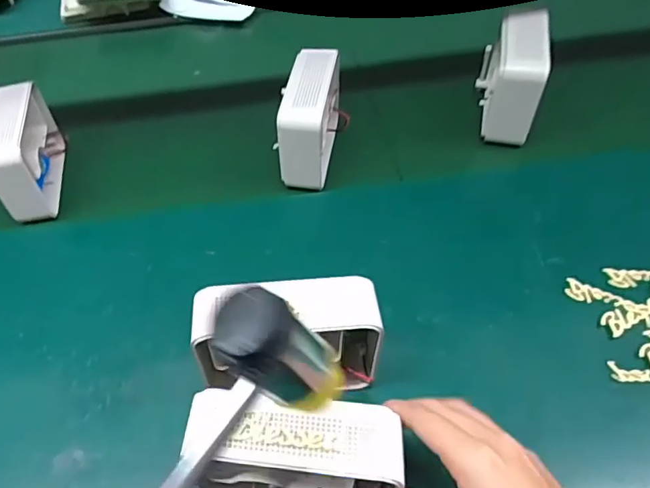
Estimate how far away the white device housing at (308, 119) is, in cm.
55.1
